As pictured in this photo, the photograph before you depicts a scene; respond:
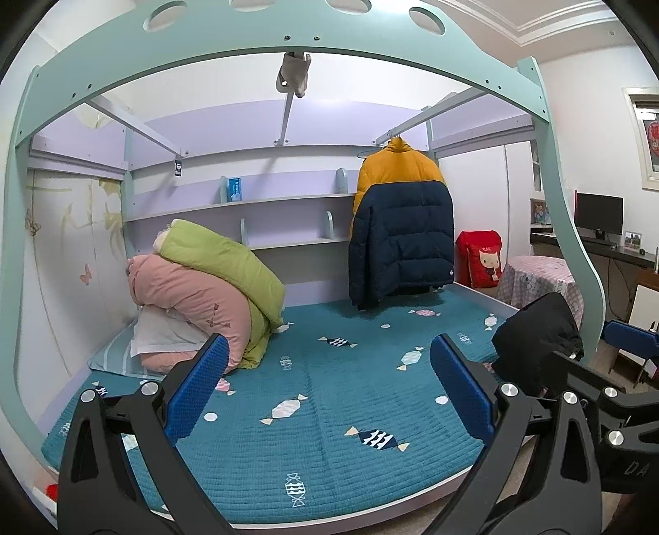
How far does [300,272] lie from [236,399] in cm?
88.1

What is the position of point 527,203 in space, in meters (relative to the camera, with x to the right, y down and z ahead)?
(1.617, -0.507, 1.559)

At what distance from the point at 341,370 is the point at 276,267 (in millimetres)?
773

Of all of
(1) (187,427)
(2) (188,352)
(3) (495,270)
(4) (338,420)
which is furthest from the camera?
(3) (495,270)

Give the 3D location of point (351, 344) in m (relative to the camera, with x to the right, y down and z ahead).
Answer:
(0.092, 0.333, 1.030)

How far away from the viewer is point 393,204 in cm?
115.1

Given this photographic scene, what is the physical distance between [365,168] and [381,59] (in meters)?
0.685

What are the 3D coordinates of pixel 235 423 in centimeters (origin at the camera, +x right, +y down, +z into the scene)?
(-27.7, 46.3, 59.9)

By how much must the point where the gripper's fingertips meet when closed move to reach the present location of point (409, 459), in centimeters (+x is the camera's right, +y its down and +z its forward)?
(19.1, 43.3, 32.3)

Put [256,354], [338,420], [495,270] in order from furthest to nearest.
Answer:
1. [495,270]
2. [256,354]
3. [338,420]

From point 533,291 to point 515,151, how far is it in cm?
145.3

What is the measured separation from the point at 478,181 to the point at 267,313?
1.766 meters

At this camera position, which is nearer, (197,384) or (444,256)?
(197,384)

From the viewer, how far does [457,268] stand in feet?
5.605

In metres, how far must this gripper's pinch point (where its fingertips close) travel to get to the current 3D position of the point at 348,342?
0.975

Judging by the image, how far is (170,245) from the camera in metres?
0.843

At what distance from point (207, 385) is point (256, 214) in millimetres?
1307

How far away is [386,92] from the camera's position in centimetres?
132.5

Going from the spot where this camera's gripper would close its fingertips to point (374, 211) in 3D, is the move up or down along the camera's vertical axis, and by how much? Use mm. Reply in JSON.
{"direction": "up", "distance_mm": 277}

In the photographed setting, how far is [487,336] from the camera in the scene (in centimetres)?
92.7

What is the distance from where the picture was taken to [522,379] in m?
0.531

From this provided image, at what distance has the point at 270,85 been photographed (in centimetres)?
117.4

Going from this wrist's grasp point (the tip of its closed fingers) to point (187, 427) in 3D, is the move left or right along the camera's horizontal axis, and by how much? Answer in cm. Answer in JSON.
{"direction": "left", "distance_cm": 5.2}

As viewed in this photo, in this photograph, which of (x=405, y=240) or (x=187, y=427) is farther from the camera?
(x=405, y=240)

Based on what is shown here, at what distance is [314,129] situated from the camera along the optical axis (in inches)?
50.71

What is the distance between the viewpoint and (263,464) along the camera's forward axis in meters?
0.459

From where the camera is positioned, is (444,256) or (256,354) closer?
(256,354)
